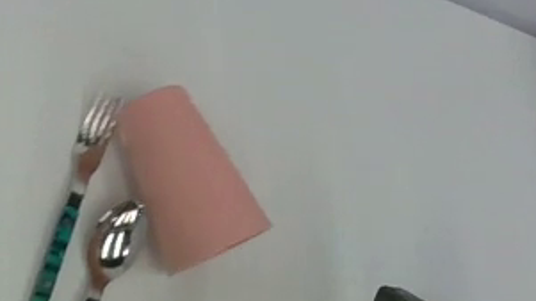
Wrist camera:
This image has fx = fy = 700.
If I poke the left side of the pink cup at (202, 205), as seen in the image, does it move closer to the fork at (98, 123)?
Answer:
No
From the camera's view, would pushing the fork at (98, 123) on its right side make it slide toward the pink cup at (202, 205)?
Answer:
No
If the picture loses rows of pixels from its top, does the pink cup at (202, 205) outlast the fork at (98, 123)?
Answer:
Yes
